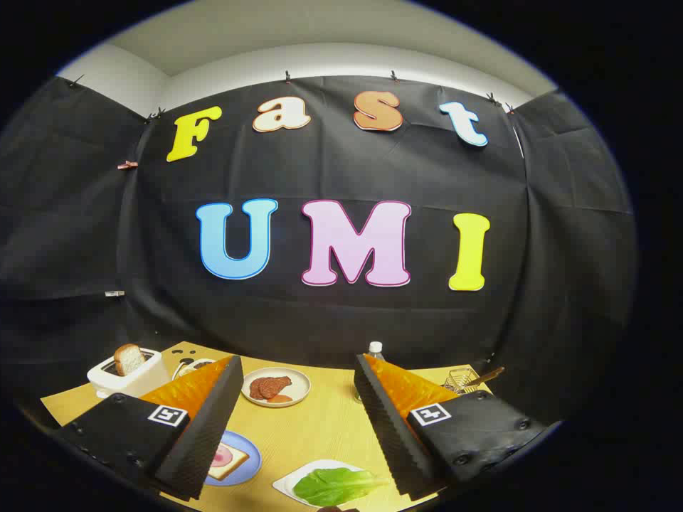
Operator: distance camera the white cap at (x=376, y=348)
(Unit: cm) Round it. Number only.
Robot: 50
Operator: Quick check: how far is the white cap at (x=376, y=348) from the spot at (x=304, y=343), in cm? Round it. Number only.
Robot: 36
Operator: Estimate the distance from the camera to the wooden table at (x=326, y=433). (Unit: cm) Round it. Number only.
Robot: 37
Operator: For this image, determine the depth of the spot at (x=437, y=398). (Unit: cm) Round it. Number only.
Robot: 8
Operator: Depth check: is the spot at (x=258, y=270) in front of the spot at (x=145, y=373) from the camera's point of view? Reply YES or NO.
Robot: NO
Operator: Range to the spot at (x=274, y=240), in cm? Round it. Number only.
Robot: 77
Operator: Can you tell how far the spot at (x=304, y=343) is from the camera, in cm? Round it. Number only.
Robot: 76
Operator: depth from camera for the spot at (x=284, y=179)
(Unit: cm) Round it. Number only.
Robot: 77
